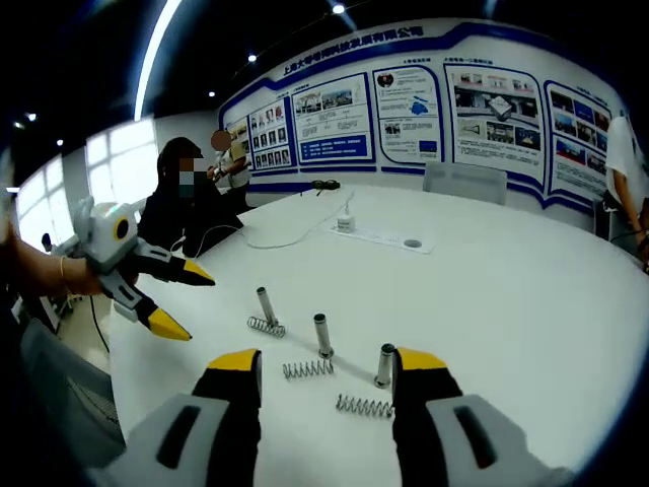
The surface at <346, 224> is 0.03 m above the work surface.
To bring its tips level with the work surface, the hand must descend 0.09 m.
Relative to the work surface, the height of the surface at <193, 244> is 0.03 m.
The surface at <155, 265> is 0.11 m above the work surface.
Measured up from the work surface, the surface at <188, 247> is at 0.03 m.
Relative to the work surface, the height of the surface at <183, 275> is 0.09 m.
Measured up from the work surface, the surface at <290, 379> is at 0.00 m.
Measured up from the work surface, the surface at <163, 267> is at 0.11 m.
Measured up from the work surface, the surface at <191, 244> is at 0.03 m.
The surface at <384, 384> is 0.00 m above the work surface.
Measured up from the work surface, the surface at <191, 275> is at 0.09 m.
